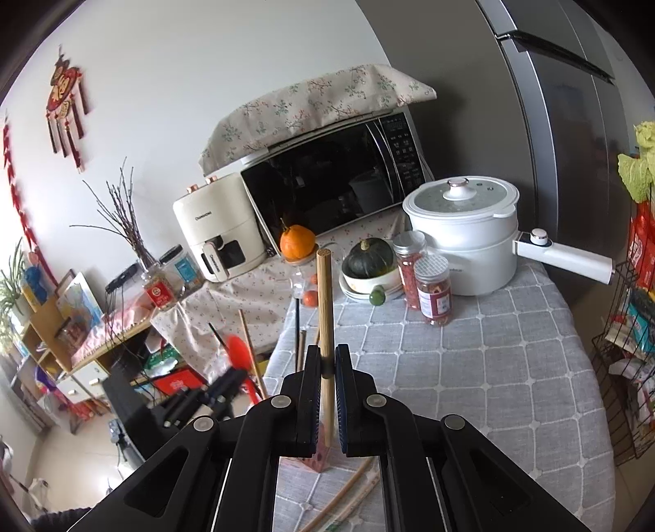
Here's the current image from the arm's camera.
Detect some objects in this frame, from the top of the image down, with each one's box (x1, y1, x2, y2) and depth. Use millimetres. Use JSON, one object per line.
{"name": "black microwave oven", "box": [241, 109, 429, 254], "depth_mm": 583}
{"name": "white air fryer", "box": [173, 173, 266, 282], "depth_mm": 632}
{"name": "white electric pot", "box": [403, 176, 613, 295], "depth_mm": 335}
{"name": "orange pumpkin", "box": [280, 225, 316, 261], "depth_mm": 523}
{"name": "clear spice jar", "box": [392, 230, 426, 309], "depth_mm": 401}
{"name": "dark green pumpkin", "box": [343, 238, 395, 279], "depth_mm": 508}
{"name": "clear spice jar", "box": [414, 255, 452, 326], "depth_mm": 365}
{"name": "clear spice jar", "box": [142, 263, 177, 310], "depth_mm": 687}
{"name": "white bowl", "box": [343, 266, 402, 294], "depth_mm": 479}

